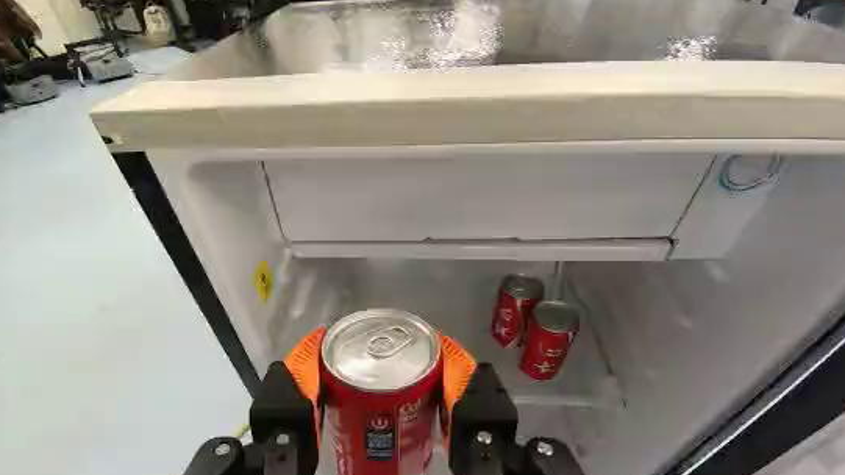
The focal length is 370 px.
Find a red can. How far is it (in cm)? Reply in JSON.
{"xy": [552, 328], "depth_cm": 44.4}
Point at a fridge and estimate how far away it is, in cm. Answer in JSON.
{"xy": [681, 194], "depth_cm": 27.5}
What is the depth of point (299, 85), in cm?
19.6
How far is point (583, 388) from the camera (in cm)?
49.2
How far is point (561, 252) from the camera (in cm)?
32.2
